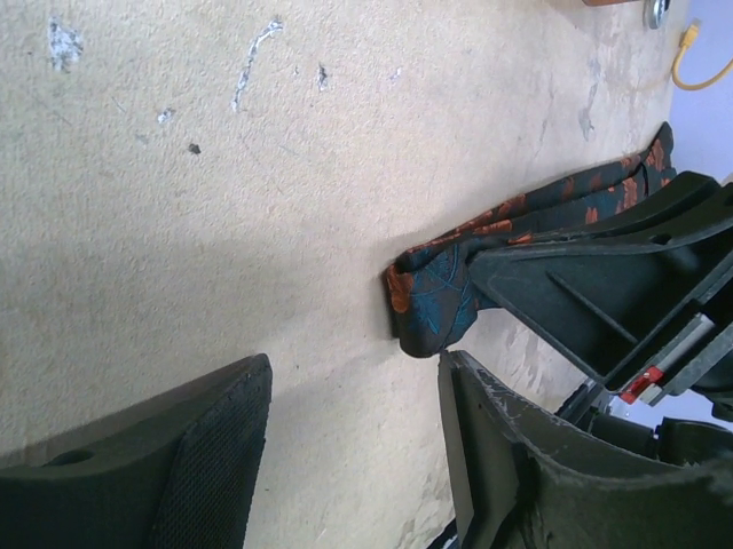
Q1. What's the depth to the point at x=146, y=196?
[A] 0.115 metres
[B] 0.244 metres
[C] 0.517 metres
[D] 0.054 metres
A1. [A]

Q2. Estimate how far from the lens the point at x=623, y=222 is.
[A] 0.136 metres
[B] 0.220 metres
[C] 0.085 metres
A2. [B]

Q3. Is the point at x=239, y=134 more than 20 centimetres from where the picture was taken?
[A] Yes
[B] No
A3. [B]

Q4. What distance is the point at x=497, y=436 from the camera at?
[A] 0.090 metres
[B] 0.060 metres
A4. [A]

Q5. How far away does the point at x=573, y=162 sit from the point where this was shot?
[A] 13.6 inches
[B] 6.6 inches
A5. [A]

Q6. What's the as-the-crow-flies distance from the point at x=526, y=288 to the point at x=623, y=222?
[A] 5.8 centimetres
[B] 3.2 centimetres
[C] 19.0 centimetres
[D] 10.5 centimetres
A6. [A]

